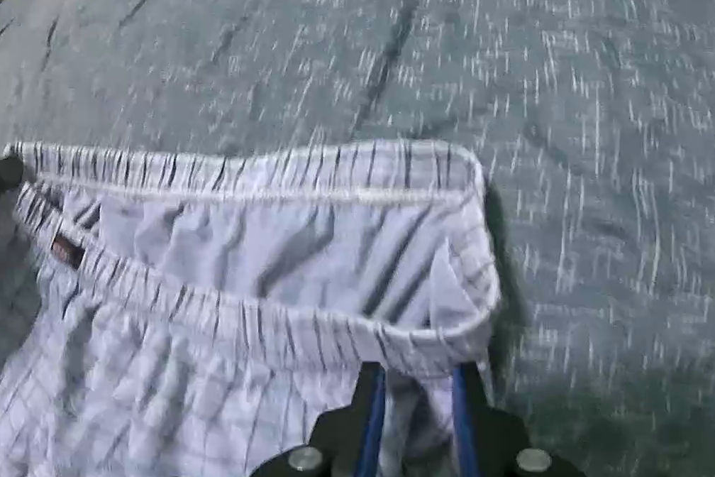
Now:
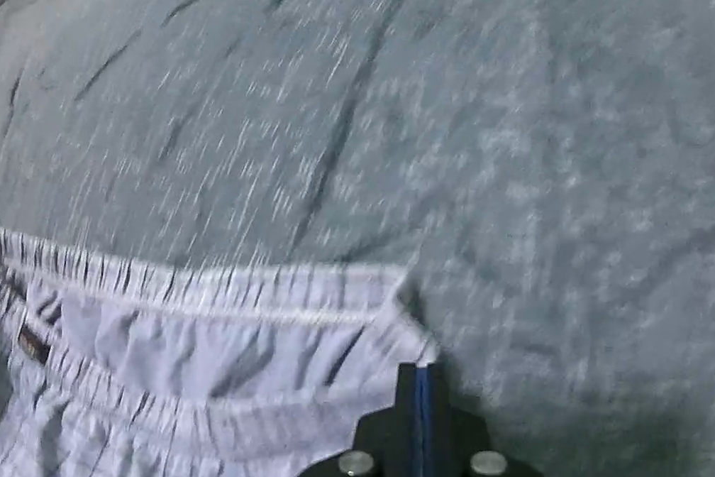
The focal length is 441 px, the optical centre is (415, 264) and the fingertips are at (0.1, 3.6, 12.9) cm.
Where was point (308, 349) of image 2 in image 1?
[372, 228]
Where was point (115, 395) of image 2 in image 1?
[152, 291]
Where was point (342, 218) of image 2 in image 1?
[405, 102]
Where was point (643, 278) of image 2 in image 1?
[706, 175]
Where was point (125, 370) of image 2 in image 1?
[165, 263]
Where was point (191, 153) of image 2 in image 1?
[244, 56]
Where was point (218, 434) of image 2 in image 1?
[268, 338]
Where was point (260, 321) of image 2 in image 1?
[319, 201]
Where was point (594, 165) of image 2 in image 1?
[653, 68]
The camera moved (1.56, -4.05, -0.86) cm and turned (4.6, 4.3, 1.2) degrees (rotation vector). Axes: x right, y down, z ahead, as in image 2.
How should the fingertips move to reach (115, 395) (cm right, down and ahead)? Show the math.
In image 1: (152, 291)
Lens distortion: too large to triangulate
Depth by eye ≈ 16.2 cm
Right of the camera ≈ -13.9 cm
Down from the camera ≈ 6.0 cm
From the fingertips = (right, down, depth) - fingertips = (-13.9, 6.0, 16.2) - (0.1, 3.6, 12.9) = (-14.0, 2.4, 3.3) cm
Would the fingertips close on that exact spot? no
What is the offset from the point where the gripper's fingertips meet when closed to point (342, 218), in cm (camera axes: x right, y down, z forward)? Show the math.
In image 1: (405, 102)
Lens distortion: too large to triangulate
Depth by eye ≈ 23.4 cm
Right of the camera = (x - centre x) × depth / focal length = (342 - 415) × 23.4 / 441 = -3.9 cm
Down from the camera = (y - centre y) × depth / focal length = (218 - 264) × 23.4 / 441 = -2.4 cm
From the fingertips = (right, down, depth) - fingertips = (-3.9, -2.4, 23.4) - (0.1, 3.6, 12.9) = (-4.0, -6.0, 10.5) cm
Would the fingertips close on that exact spot? no
